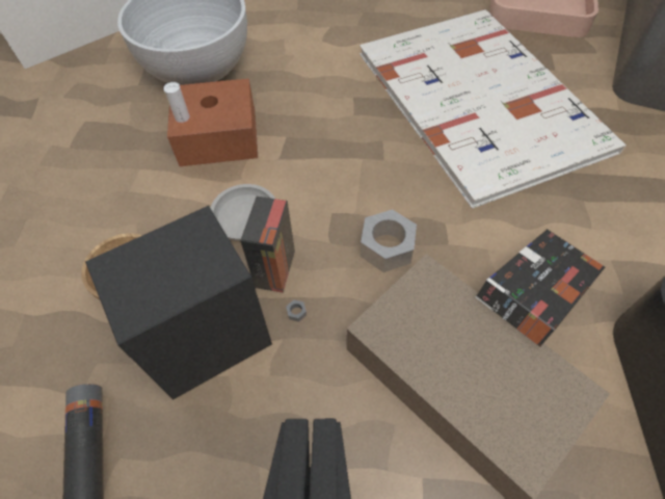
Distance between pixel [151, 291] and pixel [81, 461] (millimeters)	114
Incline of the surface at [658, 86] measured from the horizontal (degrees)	90
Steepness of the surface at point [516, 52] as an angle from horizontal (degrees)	0
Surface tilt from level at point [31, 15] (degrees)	90
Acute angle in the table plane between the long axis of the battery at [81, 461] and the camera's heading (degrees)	13
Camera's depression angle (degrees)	57
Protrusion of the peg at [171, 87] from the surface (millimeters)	30
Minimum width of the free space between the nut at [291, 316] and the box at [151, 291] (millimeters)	19
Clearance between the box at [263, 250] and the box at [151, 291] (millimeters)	9
